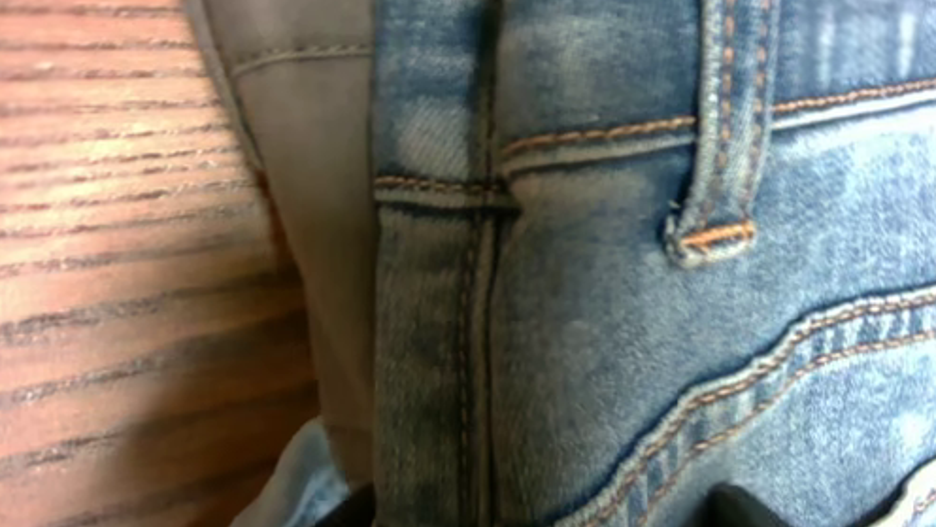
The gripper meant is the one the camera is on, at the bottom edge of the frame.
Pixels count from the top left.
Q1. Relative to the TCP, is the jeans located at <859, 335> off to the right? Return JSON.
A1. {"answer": true}

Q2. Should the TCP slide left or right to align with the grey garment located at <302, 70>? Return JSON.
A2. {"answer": "left"}

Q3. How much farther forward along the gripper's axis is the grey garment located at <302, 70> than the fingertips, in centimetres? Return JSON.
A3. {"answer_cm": 1.9}

